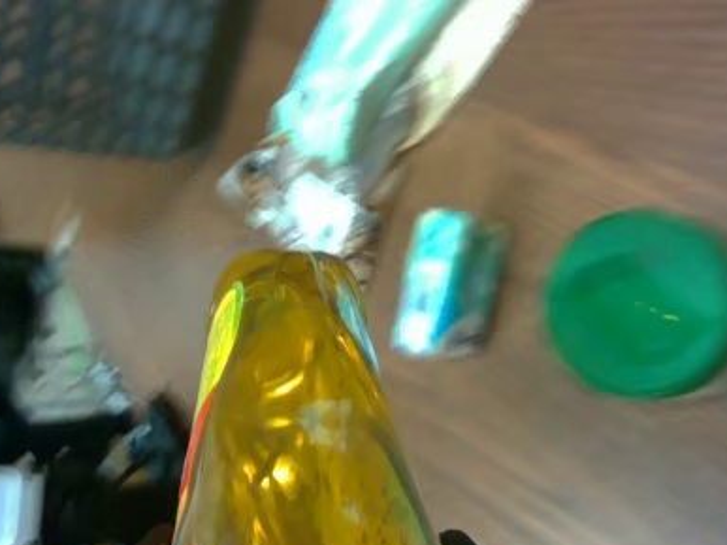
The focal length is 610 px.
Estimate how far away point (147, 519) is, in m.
0.512
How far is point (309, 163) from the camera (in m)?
0.412
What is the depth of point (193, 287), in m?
0.623
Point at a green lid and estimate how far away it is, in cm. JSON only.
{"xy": [645, 291], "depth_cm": 20.1}
